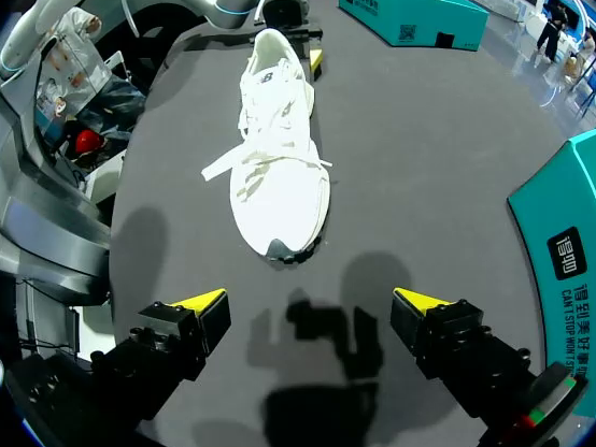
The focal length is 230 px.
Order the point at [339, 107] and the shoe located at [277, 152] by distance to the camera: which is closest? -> the shoe located at [277, 152]
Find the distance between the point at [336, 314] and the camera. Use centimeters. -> around 21.6cm
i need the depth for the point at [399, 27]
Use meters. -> around 0.308m
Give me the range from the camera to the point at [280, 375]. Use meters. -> around 0.201m
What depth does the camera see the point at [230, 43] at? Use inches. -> around 18.3in
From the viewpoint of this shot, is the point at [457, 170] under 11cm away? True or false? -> false
